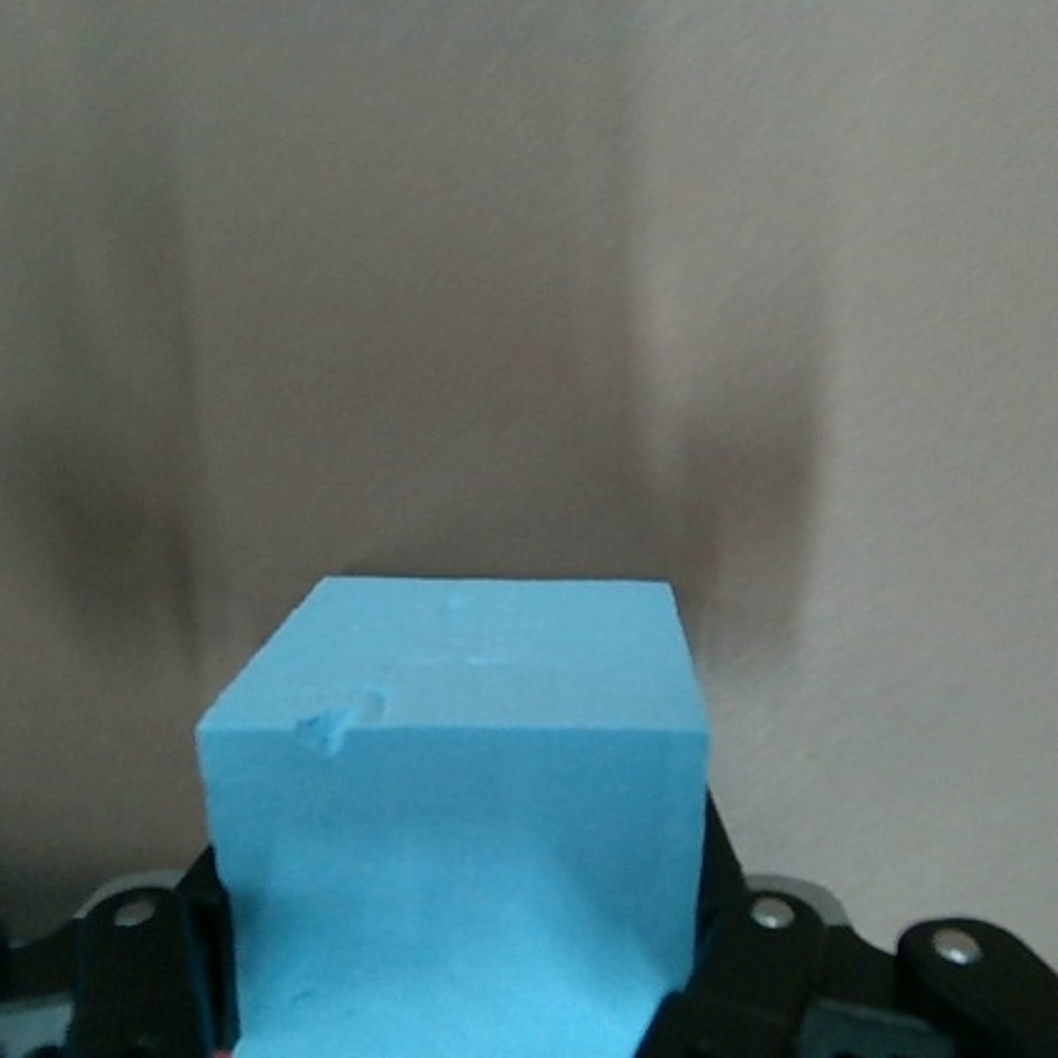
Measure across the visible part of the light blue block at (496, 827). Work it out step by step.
True size ≈ 5.7 cm
Edges: (213, 827), (701, 827)
Apparent size = 701 − 213 = 488 px
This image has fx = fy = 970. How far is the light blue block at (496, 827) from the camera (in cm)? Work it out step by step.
Distance from the camera = focal length × true size / apparent size = 970 × 5.7 / 488 = 11.3 cm
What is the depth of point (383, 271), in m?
0.158
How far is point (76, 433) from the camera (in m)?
0.167
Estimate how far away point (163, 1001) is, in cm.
9.0
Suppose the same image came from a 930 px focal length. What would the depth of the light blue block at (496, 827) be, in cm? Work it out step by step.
Distance from the camera = focal length × true size / apparent size = 930 × 5.7 / 488 = 10.9 cm
